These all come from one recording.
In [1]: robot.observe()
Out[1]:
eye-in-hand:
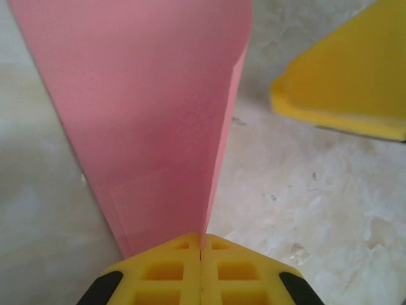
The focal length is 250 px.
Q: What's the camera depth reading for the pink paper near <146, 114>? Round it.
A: It's roughly 0.12 m from the lens.
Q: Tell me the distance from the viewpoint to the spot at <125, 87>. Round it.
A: 0.12 m from the camera.
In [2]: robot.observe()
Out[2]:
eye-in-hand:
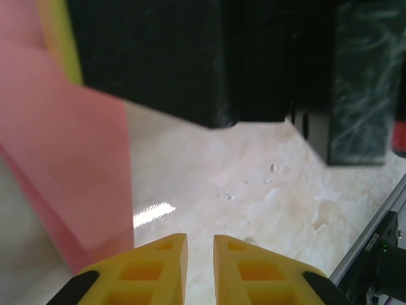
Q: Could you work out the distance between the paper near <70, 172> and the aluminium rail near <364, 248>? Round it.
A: My estimate is 0.35 m.
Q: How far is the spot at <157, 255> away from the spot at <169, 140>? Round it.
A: Just about 0.06 m.
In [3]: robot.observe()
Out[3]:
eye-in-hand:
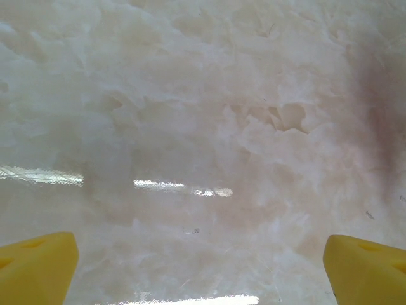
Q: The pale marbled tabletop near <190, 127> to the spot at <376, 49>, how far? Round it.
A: approx 0.23 m
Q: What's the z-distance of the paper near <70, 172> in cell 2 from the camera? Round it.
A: 0.10 m from the camera.
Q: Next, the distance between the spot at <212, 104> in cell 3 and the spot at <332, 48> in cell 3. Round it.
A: ~0.15 m
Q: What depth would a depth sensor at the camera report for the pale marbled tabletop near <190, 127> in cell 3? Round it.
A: Roughly 0.19 m from the viewpoint.
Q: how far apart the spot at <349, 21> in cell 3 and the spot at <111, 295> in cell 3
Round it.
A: About 0.33 m, straight-line.
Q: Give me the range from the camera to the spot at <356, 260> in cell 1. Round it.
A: Depth: 0.20 m.
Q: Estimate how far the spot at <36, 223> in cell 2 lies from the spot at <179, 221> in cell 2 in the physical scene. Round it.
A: ~0.06 m
